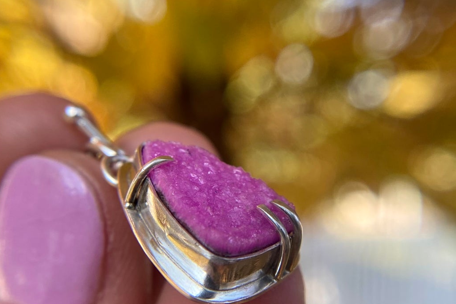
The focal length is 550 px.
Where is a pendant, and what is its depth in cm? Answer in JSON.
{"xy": [199, 217], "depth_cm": 4.5}
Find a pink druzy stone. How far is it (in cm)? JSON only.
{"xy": [214, 199], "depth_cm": 4.7}
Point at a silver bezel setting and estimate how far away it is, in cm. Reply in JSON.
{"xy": [191, 253], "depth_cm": 4.5}
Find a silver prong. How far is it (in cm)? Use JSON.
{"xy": [293, 234], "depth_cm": 4.7}
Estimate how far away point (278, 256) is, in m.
0.047
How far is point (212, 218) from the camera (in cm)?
4.5
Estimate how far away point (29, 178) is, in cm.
5.4
